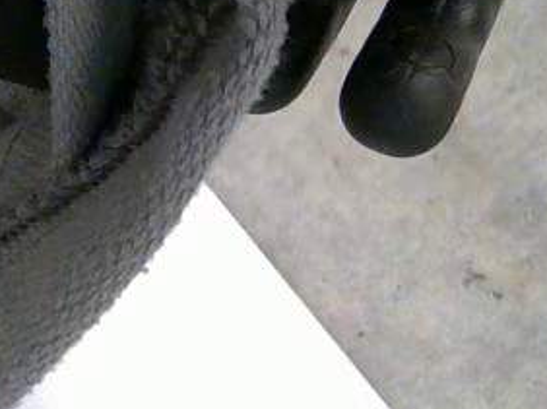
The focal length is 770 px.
At what distance from the camera does point (332, 165) appear?
A. 55.1 centimeters B. 77.8 centimeters
-> A.
Which is closer to where the photo was taken from, point (305, 218) or point (231, 311)?
A. point (231, 311) B. point (305, 218)
-> A.
Compute the depth of point (507, 249) in camera coordinates.
A. 53.4 centimeters B. 28.4 centimeters
-> A.
Estimate the distance from the camera to point (410, 291).
A. 18.5 centimeters B. 26.7 centimeters C. 55.9 centimeters D. 38.6 centimeters
-> C.
So how far is point (231, 311) from point (305, 218)?
A. 47.0 centimeters B. 13.1 centimeters C. 6.9 centimeters D. 24.8 centimeters
-> B.
Give the depth of point (241, 198) relative to the camera.
A. 32.7 centimeters B. 100.9 centimeters C. 57.4 centimeters
-> C.
